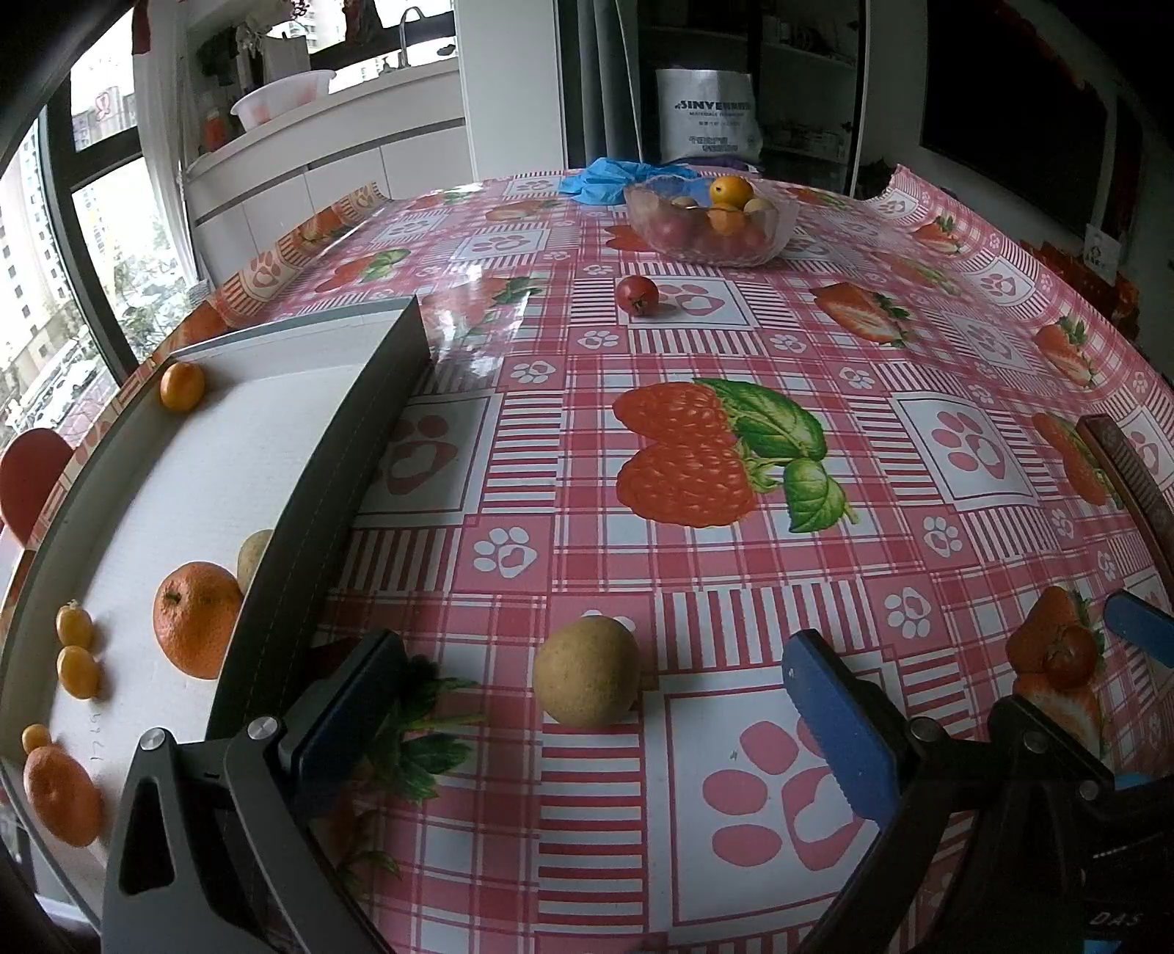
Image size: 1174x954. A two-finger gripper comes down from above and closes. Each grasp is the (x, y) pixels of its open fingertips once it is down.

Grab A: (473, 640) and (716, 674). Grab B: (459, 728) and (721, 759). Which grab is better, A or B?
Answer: A

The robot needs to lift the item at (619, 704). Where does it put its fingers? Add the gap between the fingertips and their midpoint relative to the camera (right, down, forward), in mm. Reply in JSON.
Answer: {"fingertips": [[493, 696], [682, 660]], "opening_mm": 49, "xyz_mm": [-1, 45, 107]}

